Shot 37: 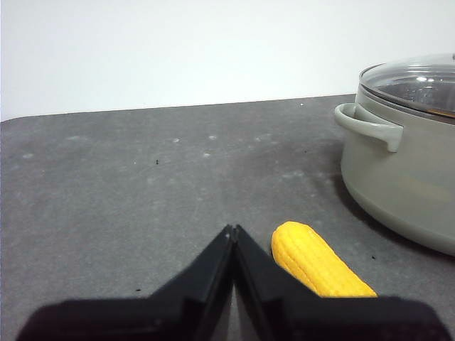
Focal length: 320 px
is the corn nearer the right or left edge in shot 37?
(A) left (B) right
B

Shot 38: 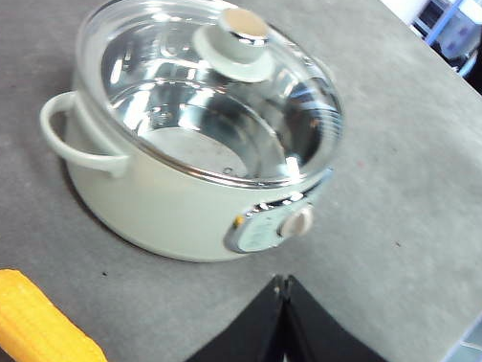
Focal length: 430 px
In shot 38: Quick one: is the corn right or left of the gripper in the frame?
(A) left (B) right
A

